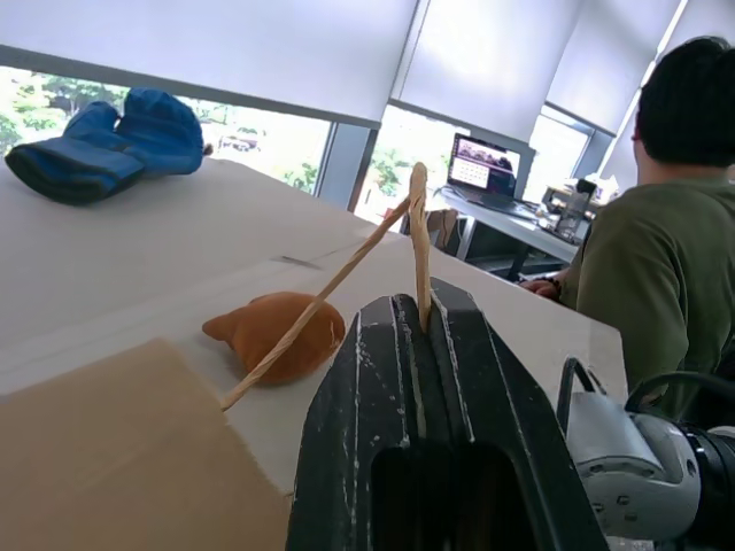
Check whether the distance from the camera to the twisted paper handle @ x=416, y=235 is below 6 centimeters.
No.

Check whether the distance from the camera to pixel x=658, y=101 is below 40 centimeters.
No.

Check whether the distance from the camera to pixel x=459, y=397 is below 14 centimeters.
Yes.

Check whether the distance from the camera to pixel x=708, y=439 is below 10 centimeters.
No.

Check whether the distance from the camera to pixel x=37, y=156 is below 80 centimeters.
Yes.

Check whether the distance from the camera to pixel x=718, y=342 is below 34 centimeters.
No.

